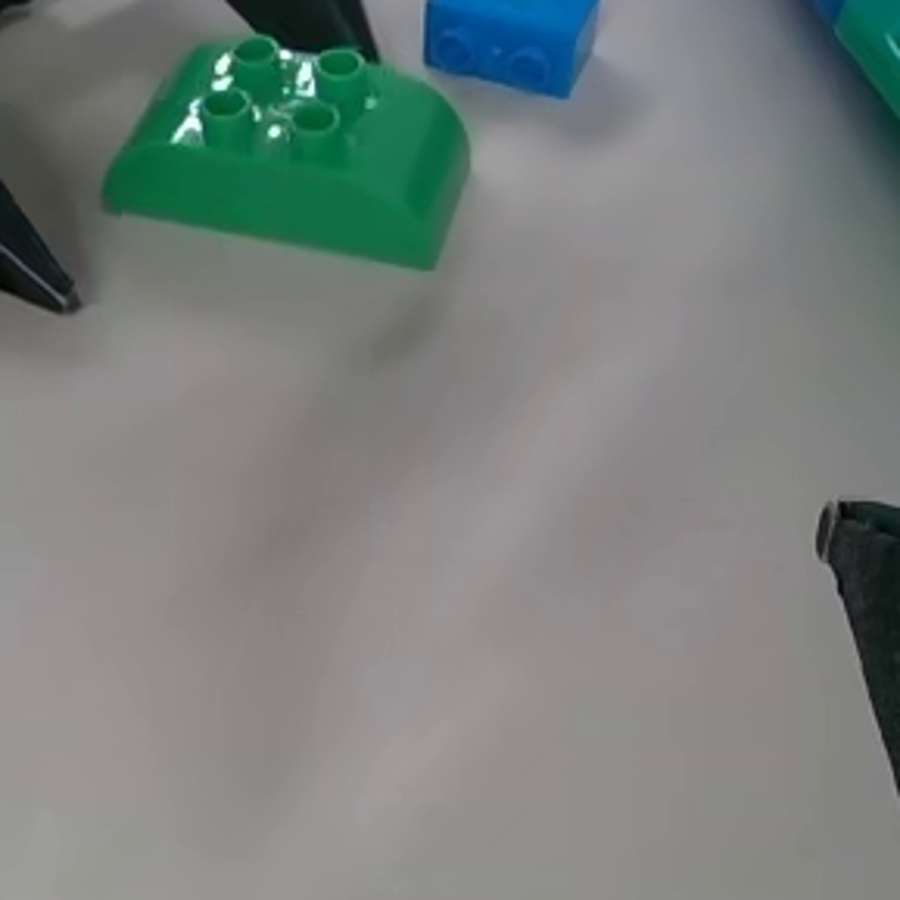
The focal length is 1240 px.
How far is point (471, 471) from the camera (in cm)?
18.8
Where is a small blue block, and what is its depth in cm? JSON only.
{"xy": [512, 26], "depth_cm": 23.4}
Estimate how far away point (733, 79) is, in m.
0.24
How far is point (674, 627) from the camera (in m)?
0.17
